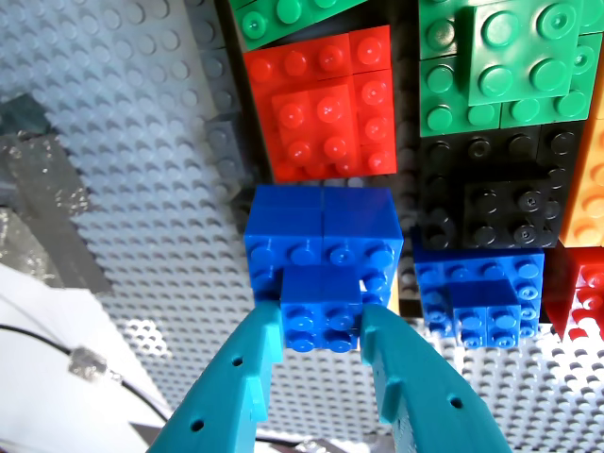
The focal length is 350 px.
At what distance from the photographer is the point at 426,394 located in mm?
71

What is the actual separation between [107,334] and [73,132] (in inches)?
5.00

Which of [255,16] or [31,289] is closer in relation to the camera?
[255,16]

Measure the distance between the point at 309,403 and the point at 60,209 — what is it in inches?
5.97

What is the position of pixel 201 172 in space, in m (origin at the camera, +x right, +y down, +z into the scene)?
(-0.031, -0.026, 0.122)

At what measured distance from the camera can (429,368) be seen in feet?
0.252

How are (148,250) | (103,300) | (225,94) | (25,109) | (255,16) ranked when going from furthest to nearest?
(103,300)
(148,250)
(25,109)
(225,94)
(255,16)

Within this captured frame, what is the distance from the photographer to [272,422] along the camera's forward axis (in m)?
0.217

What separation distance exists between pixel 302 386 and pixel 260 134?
0.133 meters

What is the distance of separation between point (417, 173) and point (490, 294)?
0.039m

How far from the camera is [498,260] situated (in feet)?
0.303

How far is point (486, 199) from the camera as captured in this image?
0.071 m

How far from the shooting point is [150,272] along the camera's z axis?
15.8 cm

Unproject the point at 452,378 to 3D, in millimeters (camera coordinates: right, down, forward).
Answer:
(33, 27, 74)

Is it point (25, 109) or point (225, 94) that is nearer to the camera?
point (225, 94)

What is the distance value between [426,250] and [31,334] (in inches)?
9.34

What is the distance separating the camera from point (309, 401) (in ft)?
0.631

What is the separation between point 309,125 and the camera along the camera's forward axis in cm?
7.8

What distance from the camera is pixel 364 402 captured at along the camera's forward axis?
0.594ft

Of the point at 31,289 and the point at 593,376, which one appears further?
the point at 31,289

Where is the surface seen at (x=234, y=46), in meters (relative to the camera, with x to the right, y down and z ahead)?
(-0.014, -0.051, 0.090)

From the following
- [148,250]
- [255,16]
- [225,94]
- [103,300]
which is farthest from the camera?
[103,300]

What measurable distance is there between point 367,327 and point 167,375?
16.2 centimetres
